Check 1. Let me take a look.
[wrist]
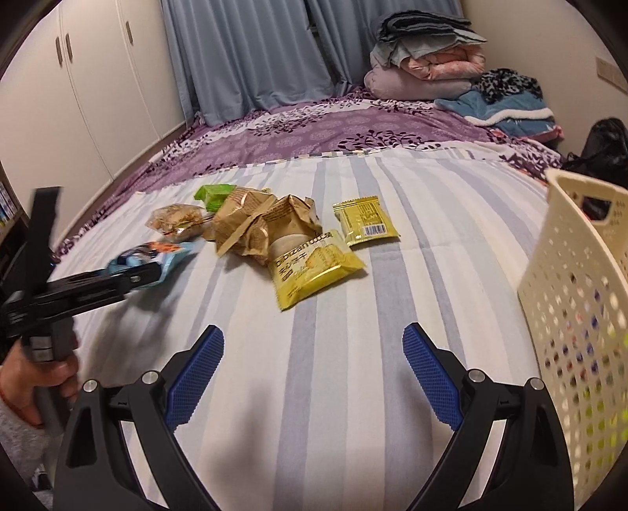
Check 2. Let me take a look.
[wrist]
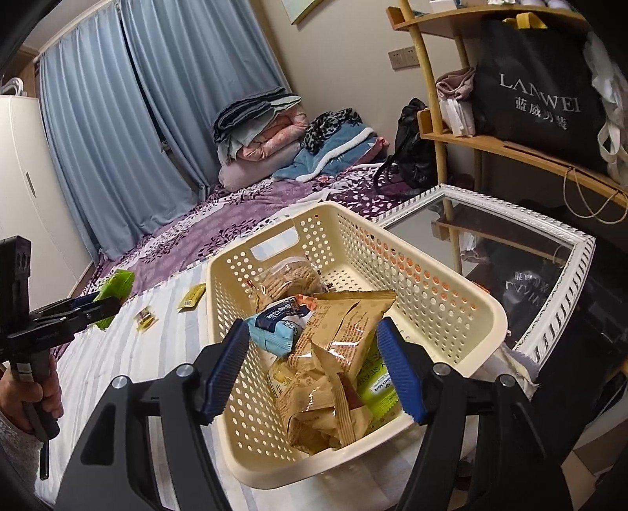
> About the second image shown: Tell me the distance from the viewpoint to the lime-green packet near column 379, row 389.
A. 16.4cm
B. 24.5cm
A. 16.4cm
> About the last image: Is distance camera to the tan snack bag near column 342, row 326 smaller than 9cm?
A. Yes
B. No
B. No
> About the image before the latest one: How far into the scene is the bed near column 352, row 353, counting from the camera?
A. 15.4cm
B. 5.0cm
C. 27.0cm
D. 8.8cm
A. 15.4cm
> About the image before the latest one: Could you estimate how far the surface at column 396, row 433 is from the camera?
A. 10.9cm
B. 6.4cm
A. 10.9cm
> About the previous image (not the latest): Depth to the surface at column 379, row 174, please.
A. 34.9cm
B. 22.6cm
A. 34.9cm
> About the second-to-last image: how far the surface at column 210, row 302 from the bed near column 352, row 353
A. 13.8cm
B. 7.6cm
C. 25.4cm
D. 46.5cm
A. 13.8cm
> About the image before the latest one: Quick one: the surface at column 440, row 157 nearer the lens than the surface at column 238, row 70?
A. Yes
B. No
A. Yes
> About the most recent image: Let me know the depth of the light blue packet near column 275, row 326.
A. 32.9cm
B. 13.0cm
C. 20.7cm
C. 20.7cm
